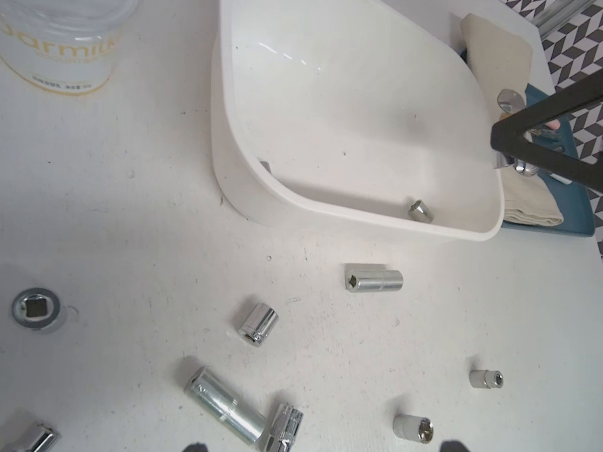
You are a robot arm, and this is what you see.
Measured at the fingertips, my distance to the short socket at pixel (485, 379) is 0.28 meters.
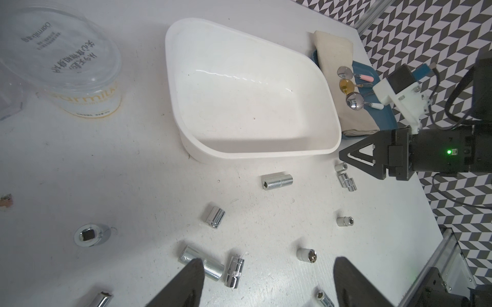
Measured at the fingertips, my distance to the short socket at pixel (346, 221) is 0.26 meters.
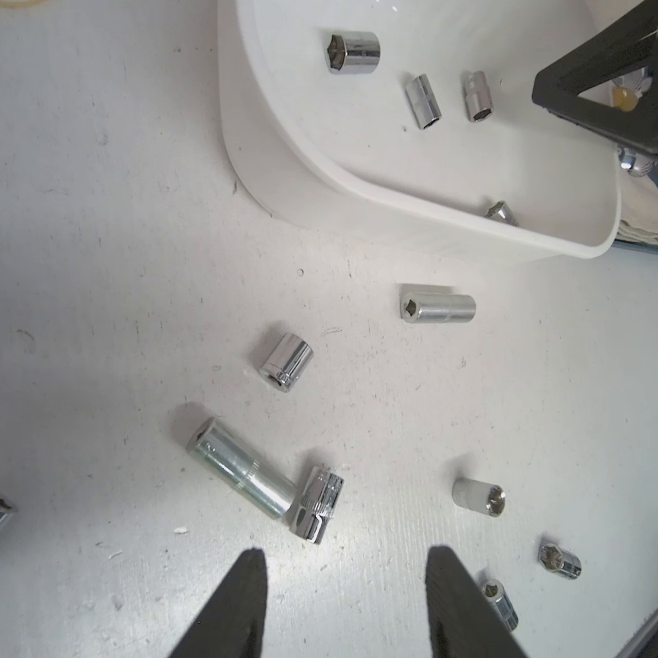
Measured at the fingertips, my distance to the short socket at pixel (560, 561) is 0.26 meters.
